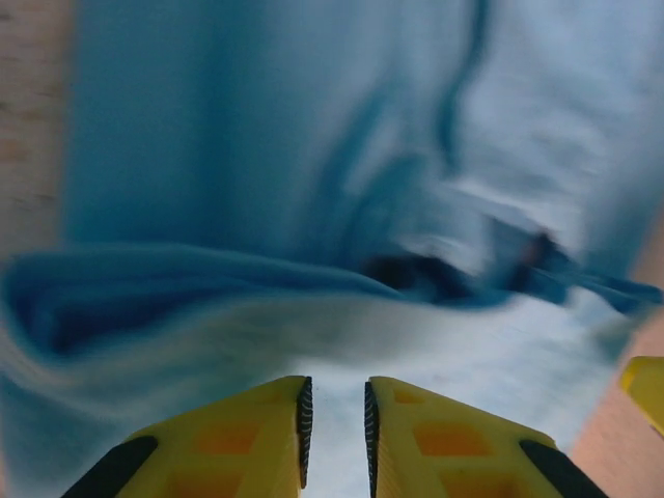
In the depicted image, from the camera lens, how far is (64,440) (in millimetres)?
91

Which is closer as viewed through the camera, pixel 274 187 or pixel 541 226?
pixel 274 187

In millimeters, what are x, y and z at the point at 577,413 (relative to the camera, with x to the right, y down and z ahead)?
(131, 88, 214)

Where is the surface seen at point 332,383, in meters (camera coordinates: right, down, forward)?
(0.000, 0.042, 0.125)

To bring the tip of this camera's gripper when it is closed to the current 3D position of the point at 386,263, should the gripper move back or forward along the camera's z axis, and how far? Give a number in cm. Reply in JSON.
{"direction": "forward", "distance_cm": 3.0}

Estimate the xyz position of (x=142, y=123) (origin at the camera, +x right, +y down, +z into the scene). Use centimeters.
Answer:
(-3.9, -2.6, 8.3)

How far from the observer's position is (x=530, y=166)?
0.140m

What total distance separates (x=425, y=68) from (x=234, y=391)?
0.102 metres

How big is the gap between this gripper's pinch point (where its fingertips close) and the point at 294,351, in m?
0.024

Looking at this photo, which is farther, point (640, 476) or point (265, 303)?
point (640, 476)

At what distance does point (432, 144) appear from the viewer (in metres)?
0.116

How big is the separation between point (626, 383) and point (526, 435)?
13.2 cm

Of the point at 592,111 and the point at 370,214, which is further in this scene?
the point at 592,111

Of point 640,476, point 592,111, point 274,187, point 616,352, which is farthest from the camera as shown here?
point 640,476

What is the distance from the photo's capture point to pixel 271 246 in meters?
0.104

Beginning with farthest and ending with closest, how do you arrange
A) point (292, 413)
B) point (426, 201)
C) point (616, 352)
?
point (616, 352) → point (426, 201) → point (292, 413)

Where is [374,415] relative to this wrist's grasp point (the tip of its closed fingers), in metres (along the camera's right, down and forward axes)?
(0.007, -0.001, -0.013)

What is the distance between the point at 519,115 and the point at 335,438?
122 mm

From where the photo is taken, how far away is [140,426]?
10.0 cm

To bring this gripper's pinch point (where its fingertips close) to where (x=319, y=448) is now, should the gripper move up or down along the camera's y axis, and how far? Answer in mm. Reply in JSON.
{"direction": "down", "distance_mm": 31}

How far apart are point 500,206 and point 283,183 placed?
7.7 cm

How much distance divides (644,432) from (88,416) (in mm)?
378

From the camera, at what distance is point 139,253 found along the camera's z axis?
8.7 centimetres

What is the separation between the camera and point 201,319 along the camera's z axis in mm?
93

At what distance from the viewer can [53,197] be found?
0.080 metres

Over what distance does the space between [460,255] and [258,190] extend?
2.73 inches

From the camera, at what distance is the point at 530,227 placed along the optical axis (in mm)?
148
